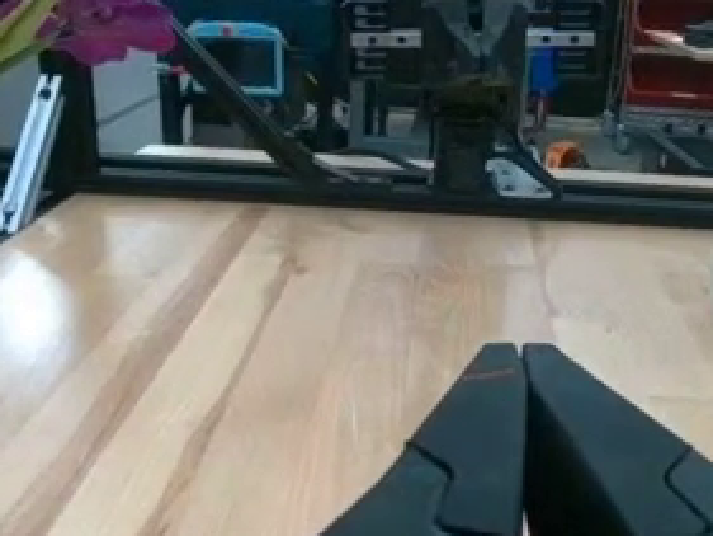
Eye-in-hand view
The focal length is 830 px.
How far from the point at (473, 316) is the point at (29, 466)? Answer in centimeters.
Estimated: 28.6cm.

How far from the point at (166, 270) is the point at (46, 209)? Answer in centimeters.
Estimated: 18.0cm.

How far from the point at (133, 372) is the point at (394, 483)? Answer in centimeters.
Estimated: 44.0cm.

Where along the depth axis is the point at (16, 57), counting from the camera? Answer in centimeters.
I'd estimate 17.4cm.

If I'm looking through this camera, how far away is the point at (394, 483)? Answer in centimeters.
6.7cm from the camera.

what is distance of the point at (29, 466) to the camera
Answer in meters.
Its depth is about 0.403m.

